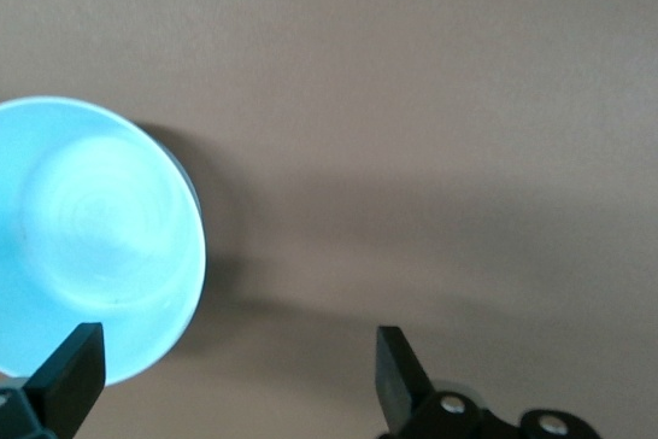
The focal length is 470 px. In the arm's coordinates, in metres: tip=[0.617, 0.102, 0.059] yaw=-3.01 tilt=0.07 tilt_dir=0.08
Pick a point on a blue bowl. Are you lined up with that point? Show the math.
Blue bowl: at (57, 216)
Going straight down, the gripper lands at: (260, 276)
Offset right in the picture: about -0.095 m
Offset up in the picture: about 0.032 m
Picture right, in the arm's axes = (cos(yaw), sin(yaw)) = (cos(-3.01), sin(-3.01)) = (-0.991, -0.131)
Picture up, in the arm's axes = (-sin(yaw), cos(yaw)) = (0.131, -0.991)
Move = offset right * picture right + offset up * picture up = -0.095 * (-0.991, -0.131) + 0.032 * (0.131, -0.991) = (0.098, -0.019) m
Goal = tip + move = (0.617, 0.102) + (0.098, -0.019) = (0.715, 0.083) m
Distance to move = sqrt(0.098^2 + (-0.019)^2) = 0.100 m
Lined up (within 0.02 m)? 0.100 >= 0.02, so no
